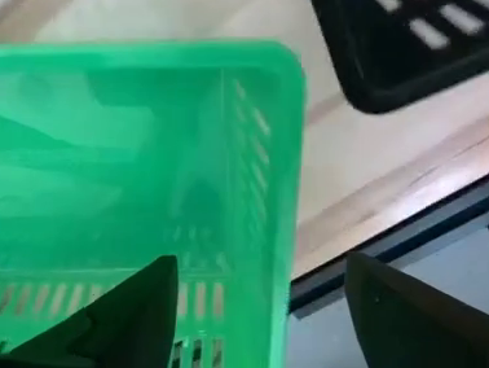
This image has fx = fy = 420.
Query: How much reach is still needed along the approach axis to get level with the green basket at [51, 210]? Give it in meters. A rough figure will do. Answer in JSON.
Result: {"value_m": 0.05}
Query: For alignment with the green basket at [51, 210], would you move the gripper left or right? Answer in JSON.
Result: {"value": "left"}
